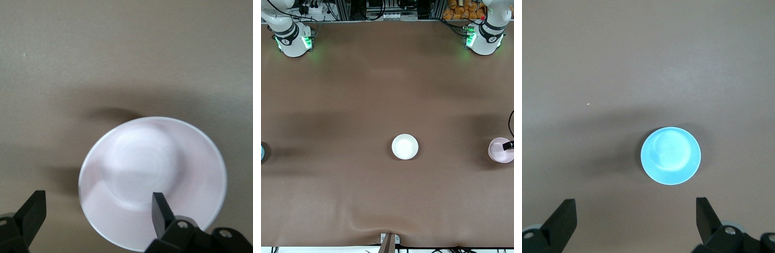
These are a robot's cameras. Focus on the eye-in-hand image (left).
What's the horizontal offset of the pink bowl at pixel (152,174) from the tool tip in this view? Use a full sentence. The sideways correction needed to align the end effector with the pink bowl at pixel (152,174) is 5.1 cm right.
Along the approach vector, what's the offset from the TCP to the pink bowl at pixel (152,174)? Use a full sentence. Looking down the gripper's axis, the fingertips are behind the pink bowl at pixel (152,174) by 4.0 cm.
